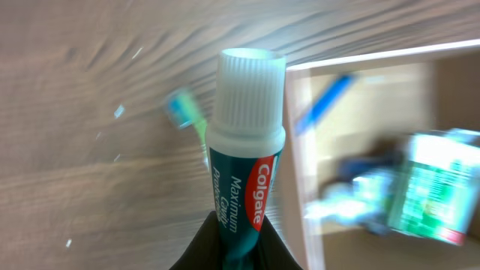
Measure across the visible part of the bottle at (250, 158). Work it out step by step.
Physical size: about 1.8 cm
Edges: (208, 158), (278, 158)
Apparent size = 278 - 208 = 70 px
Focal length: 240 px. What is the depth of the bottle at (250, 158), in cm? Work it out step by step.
Distance = focal length * physical size / apparent size = 240 * 1.8 / 70 = 6.2 cm
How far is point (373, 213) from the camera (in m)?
0.234
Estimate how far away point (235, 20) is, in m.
0.246
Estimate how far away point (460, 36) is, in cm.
26.4
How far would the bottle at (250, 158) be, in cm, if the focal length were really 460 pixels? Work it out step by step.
Distance = focal length * physical size / apparent size = 460 * 1.8 / 70 = 11.8 cm
